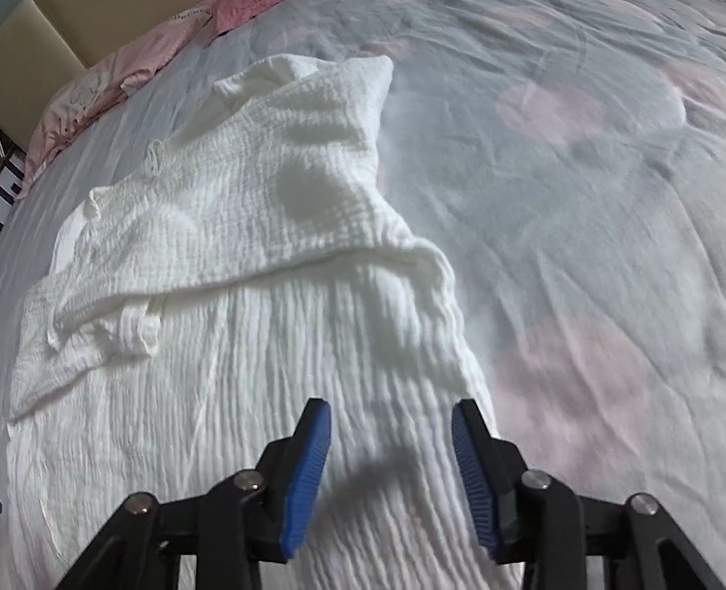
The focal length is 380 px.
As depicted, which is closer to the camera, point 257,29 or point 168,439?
point 168,439

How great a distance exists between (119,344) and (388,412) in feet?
0.647

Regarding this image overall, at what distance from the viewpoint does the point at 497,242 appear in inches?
6.71

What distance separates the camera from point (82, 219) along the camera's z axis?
37.0cm

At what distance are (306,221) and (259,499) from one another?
0.157 metres

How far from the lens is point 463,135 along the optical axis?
0.700ft

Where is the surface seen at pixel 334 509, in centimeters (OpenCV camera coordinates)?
(-1.3, 8.7, 13.6)

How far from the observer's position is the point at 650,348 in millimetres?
122

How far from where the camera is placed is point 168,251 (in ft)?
0.755

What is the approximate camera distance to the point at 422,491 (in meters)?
0.128

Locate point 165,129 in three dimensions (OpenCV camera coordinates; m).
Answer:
(-0.261, -0.216, 0.410)

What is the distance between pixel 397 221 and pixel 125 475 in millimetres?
227

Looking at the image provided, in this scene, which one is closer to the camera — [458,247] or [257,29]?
[458,247]

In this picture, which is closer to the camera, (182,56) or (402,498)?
(402,498)

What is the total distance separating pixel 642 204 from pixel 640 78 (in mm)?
142

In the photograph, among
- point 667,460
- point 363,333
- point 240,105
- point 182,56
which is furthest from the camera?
point 182,56

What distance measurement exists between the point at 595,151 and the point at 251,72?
29.9 centimetres

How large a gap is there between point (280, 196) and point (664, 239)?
0.715 feet

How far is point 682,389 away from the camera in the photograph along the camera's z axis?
0.109 meters

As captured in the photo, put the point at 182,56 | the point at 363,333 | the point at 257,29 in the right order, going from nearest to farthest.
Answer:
the point at 363,333 < the point at 257,29 < the point at 182,56

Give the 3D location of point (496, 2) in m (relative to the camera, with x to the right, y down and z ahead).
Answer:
(0.139, -0.328, 0.304)

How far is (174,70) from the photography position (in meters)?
0.575

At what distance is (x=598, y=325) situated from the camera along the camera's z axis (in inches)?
5.31
